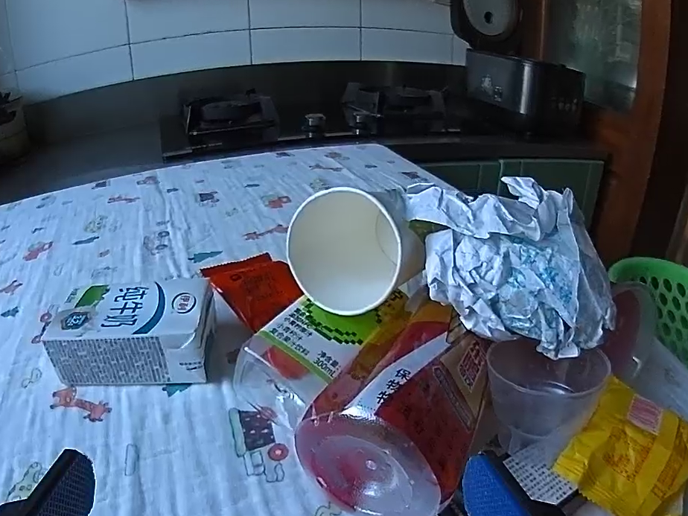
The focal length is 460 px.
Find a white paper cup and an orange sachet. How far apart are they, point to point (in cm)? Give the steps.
White paper cup: at (351, 260), depth ≈ 24.9 cm
Orange sachet: at (254, 290), depth ≈ 32.6 cm
Difference in the image plane ≈ 5.8 cm
Depth difference = 32.6 - 24.9 = 7.7 cm
Straight-line distance = √(difference in the image plane² + depth difference²) = √(5.8² + 7.7²) = 9.6 cm
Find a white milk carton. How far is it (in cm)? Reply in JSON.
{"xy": [135, 331], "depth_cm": 26.7}
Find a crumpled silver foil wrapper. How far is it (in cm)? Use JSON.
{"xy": [514, 275], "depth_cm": 18.6}
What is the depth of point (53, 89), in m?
1.01
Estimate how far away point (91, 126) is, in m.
1.08
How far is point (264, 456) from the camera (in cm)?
24.2
